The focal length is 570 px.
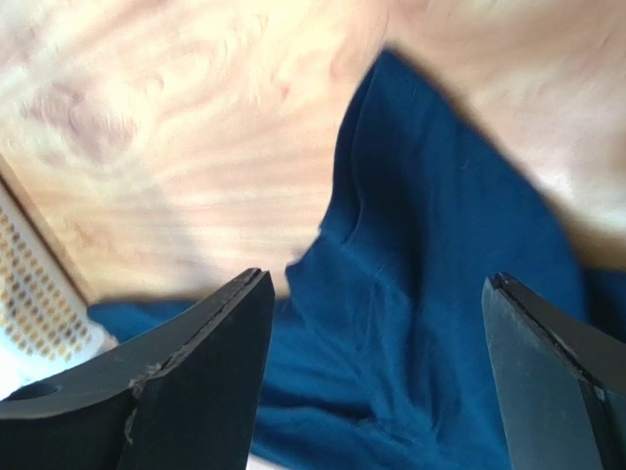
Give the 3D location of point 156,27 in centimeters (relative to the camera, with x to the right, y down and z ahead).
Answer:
(-6.8, -9.2, 25.6)

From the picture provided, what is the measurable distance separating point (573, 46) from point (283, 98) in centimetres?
11.8

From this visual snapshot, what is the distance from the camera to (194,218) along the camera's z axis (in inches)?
13.45

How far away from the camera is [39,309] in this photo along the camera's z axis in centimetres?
63.1

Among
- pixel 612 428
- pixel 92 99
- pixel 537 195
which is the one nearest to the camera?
pixel 612 428

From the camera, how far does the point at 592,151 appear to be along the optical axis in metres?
0.141

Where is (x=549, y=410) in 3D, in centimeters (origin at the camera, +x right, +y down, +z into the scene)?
(3.8, 2.8, 8.7)

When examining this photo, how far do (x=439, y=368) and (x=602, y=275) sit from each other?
85 mm

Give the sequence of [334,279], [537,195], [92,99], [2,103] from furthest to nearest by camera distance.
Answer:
[2,103] > [92,99] > [334,279] > [537,195]

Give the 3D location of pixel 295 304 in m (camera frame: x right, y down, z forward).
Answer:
(-0.007, 0.034, 0.281)

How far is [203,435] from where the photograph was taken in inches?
3.87

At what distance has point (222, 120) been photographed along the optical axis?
0.857ft

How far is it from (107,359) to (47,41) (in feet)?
1.025

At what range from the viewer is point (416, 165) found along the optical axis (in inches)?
7.17

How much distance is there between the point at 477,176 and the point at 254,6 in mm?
101

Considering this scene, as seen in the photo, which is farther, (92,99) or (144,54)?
(92,99)

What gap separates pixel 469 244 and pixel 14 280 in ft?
1.832

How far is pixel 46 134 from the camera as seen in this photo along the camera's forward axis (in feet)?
1.463

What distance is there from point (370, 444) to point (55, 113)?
302 mm

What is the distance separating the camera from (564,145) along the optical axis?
146 mm

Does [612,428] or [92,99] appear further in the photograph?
[92,99]

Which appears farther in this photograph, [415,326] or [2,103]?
[2,103]

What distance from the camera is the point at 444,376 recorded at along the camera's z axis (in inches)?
8.87
